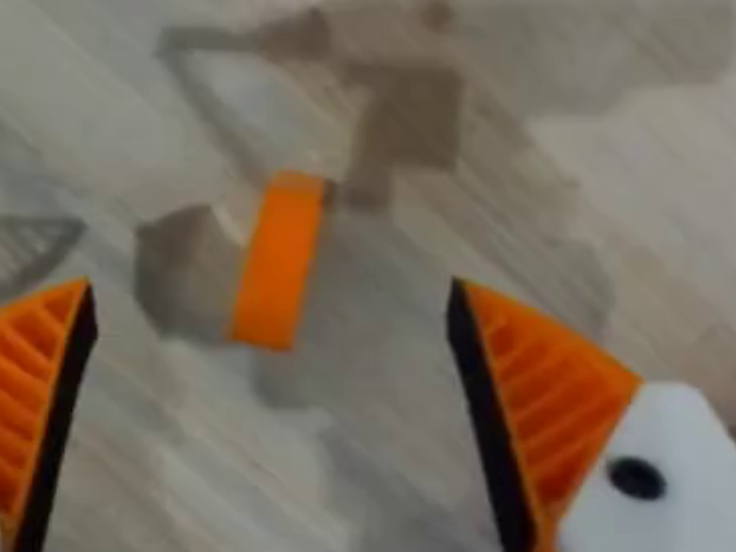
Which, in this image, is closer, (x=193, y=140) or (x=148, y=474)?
(x=193, y=140)

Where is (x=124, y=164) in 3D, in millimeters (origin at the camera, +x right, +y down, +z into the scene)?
(-99, -45, 290)

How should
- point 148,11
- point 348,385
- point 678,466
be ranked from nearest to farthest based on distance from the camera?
point 678,466
point 148,11
point 348,385

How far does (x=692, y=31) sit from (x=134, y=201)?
0.22 meters

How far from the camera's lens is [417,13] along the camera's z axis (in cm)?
28.0

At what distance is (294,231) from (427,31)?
0.330 feet

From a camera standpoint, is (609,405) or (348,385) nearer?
(609,405)

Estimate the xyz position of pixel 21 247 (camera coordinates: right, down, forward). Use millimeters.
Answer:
(-147, -12, 298)

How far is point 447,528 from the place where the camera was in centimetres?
33.6

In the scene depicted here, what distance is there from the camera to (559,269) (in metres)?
0.31

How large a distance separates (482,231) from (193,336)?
12.7 centimetres

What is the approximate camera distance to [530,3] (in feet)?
0.92

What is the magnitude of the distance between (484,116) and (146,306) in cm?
15.7

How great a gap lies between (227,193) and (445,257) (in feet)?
0.30

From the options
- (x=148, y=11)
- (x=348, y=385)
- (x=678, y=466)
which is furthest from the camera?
(x=348, y=385)

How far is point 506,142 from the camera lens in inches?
11.55

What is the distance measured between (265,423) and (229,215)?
9.4 centimetres

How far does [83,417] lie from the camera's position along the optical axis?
1.048 feet

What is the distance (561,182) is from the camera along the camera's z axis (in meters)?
0.30

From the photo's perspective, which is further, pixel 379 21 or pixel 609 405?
pixel 379 21

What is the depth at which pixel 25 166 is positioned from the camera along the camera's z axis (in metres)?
0.29

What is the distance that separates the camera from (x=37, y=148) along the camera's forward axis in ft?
0.94

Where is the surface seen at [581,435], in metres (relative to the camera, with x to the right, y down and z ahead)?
(0.045, 0.035, 0.167)
